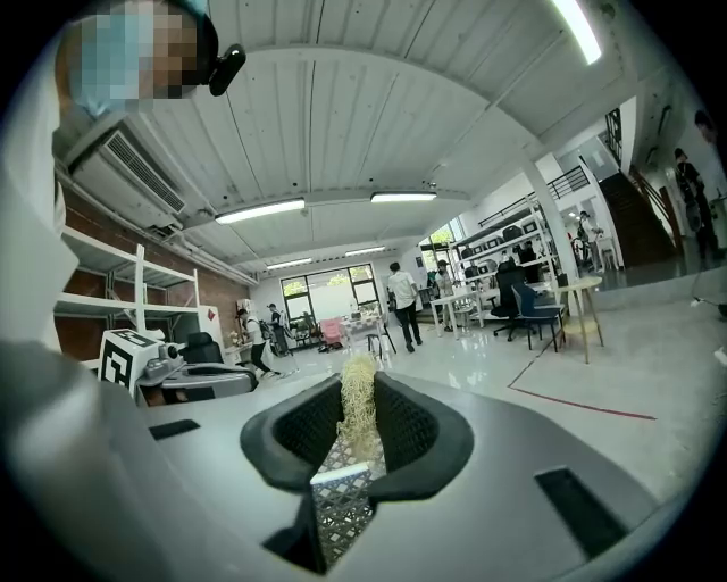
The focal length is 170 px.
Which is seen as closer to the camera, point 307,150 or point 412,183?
point 307,150

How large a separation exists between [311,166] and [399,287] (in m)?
2.366

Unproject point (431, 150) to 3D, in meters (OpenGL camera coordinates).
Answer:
(1.004, 1.942, -1.965)

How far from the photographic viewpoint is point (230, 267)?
131.53 inches

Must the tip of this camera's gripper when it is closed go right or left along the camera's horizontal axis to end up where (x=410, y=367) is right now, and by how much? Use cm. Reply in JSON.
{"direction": "right", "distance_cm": 72.8}

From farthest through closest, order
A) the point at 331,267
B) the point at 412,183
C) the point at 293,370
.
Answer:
the point at 331,267 → the point at 293,370 → the point at 412,183

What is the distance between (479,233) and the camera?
9.572 ft

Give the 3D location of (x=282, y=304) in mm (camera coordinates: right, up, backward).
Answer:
(-2363, -506, -4943)

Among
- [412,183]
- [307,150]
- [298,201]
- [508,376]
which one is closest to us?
[508,376]

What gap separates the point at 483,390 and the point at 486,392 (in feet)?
0.198

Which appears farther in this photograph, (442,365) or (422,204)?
(422,204)

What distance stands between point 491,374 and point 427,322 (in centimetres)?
348.0

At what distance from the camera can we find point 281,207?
2003 millimetres

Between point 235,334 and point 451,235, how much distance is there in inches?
288.25

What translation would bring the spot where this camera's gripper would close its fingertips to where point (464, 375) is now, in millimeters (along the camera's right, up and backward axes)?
(1174, -942, -1539)

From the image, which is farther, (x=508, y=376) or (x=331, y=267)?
(x=331, y=267)

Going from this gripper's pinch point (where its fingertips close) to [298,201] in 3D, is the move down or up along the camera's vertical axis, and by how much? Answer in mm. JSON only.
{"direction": "up", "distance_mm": 1149}

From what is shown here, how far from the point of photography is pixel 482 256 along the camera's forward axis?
3.040 metres

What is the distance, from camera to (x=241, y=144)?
1267 millimetres

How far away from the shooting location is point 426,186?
2828 mm

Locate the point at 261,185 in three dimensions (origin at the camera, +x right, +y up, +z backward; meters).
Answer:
(-1.344, 1.387, -1.966)

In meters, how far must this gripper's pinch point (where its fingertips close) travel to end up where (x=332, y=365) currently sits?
3.414

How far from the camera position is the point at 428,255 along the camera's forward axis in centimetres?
571.3

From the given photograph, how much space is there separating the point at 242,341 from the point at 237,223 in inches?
116.45

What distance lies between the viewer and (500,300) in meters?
2.381

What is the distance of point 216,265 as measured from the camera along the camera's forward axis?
2.986 meters

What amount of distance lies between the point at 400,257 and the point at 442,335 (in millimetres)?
2960
